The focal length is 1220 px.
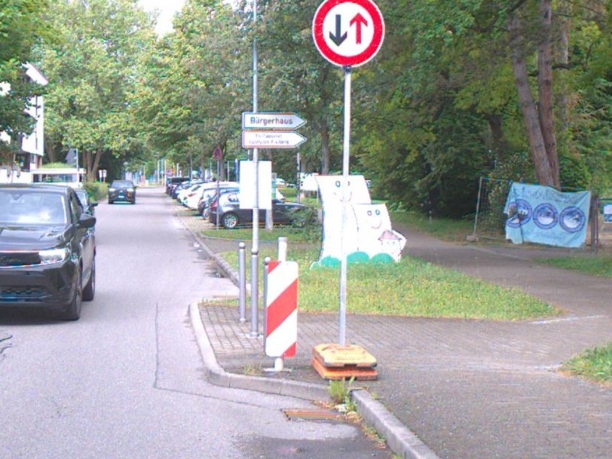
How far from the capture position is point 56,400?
8.99 meters

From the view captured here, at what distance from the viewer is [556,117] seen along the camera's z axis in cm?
4155

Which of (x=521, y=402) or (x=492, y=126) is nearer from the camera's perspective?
(x=521, y=402)

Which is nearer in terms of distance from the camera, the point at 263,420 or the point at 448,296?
the point at 263,420

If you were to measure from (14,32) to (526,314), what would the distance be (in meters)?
19.1

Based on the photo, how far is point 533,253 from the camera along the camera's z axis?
110 ft

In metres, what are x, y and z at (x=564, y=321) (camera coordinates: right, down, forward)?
(3.42, 1.16, 16.66)

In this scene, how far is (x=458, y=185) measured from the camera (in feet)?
162

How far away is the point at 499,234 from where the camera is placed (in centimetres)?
4057

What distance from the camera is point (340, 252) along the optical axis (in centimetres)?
2362

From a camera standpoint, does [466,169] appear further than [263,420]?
Yes

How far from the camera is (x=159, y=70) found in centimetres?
6686

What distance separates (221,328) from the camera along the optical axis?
45.0 ft

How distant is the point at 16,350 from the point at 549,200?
95.3 ft

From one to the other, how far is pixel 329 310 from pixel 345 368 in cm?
680

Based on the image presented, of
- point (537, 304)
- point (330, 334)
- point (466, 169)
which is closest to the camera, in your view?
point (330, 334)

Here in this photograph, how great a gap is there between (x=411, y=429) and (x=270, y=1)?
821 inches

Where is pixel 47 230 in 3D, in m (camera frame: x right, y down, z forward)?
(-3.19, 0.01, 14.81)

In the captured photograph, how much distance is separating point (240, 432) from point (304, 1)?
1985 centimetres

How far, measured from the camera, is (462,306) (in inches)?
700

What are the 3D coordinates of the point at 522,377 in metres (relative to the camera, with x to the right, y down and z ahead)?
(1.69, 1.11, 9.83)

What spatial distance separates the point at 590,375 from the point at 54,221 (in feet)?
24.6

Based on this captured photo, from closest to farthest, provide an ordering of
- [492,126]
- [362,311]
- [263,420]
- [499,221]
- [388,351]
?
[263,420] < [388,351] < [362,311] < [499,221] < [492,126]
